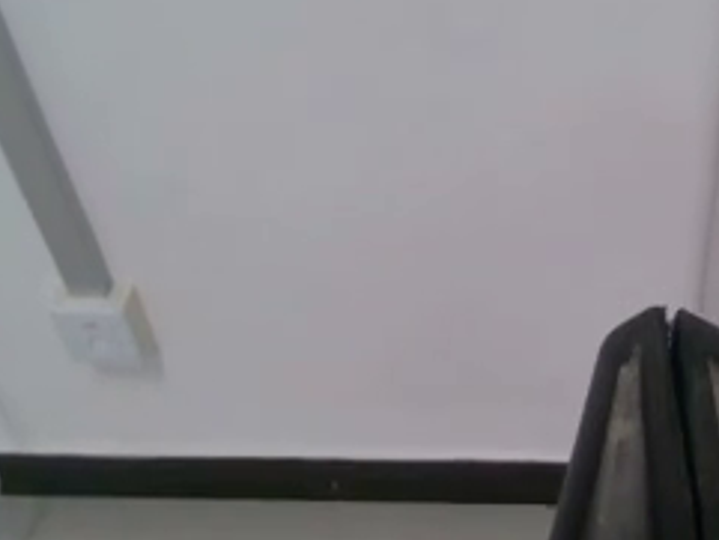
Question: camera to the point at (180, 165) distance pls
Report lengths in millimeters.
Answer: From the viewpoint of this photo, the point at (180, 165) is 852 mm away.

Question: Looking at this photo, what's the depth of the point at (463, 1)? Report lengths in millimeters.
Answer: The z-distance from the camera to the point at (463, 1) is 714 mm.

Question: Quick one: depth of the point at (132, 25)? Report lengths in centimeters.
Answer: Looking through the camera, the point at (132, 25) is about 78.2 cm away.

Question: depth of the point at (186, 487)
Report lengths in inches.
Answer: Relative to the camera, the point at (186, 487) sits at a depth of 44.1 in.

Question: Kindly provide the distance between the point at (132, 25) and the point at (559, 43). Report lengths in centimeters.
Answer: A string stretched from the point at (132, 25) to the point at (559, 43) would measure 30.6 cm.

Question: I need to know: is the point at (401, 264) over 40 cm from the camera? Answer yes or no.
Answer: Yes.

